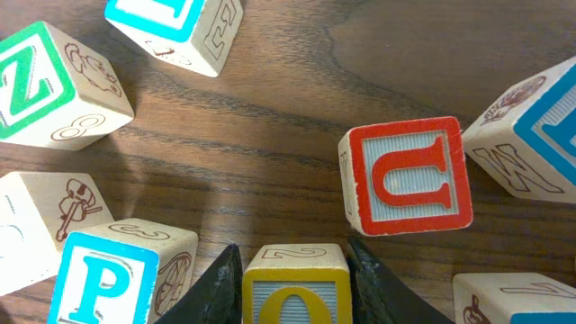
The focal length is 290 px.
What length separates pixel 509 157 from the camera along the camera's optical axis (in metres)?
0.09

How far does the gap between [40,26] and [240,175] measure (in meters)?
0.08

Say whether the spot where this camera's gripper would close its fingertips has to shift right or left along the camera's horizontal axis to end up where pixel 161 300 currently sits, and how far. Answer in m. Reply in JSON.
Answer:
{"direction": "left", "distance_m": 0.037}

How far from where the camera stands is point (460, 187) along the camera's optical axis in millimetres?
76

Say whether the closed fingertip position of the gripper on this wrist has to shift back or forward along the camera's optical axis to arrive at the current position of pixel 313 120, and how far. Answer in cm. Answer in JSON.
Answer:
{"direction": "forward", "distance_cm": 1.7}

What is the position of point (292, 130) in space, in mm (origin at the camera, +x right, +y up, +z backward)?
(3, 12, -112)

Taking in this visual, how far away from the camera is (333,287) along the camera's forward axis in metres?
0.08

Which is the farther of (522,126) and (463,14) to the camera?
(463,14)

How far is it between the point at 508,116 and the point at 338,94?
54mm

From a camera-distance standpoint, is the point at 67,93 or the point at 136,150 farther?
the point at 136,150

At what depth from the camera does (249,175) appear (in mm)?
112

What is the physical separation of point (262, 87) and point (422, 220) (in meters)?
0.07

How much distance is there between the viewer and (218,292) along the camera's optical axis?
0.07 m

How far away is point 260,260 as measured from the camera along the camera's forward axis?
0.281ft

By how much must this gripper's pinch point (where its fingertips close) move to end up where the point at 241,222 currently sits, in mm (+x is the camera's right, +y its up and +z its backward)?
(-16, 11, -17)

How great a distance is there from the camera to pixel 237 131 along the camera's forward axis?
114 millimetres

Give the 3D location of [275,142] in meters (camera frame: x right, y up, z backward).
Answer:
(-0.004, 0.007, -0.113)

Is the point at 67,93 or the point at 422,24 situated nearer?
the point at 67,93

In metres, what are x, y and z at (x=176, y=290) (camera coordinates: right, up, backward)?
(-0.037, -0.044, -0.099)

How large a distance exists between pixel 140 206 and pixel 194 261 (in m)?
0.03

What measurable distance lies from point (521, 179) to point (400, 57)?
0.192 ft

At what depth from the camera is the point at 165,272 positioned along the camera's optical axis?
87 millimetres

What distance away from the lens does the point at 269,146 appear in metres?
0.11

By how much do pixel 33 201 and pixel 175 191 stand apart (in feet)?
0.14

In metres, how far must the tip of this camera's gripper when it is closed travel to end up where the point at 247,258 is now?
0.02
